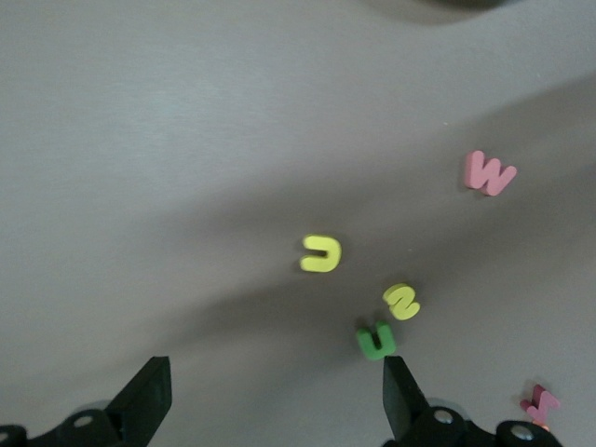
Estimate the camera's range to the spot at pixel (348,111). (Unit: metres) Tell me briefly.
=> The range from the camera to the spot at pixel (348,111) is 0.228m.
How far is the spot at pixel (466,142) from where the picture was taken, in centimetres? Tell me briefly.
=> The distance between the lens and the spot at pixel (466,142) is 24.3cm.
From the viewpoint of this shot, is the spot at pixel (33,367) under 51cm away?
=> Yes
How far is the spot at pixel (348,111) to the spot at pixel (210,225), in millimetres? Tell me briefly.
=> The distance of the spot at pixel (348,111) from the spot at pixel (210,225) is about 113mm.
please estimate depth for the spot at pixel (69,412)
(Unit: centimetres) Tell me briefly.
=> In camera coordinates, the spot at pixel (69,412) has a depth of 23.7cm.
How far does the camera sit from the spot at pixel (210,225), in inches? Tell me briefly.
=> From the viewpoint of this photo, the spot at pixel (210,225) is 9.0in away.
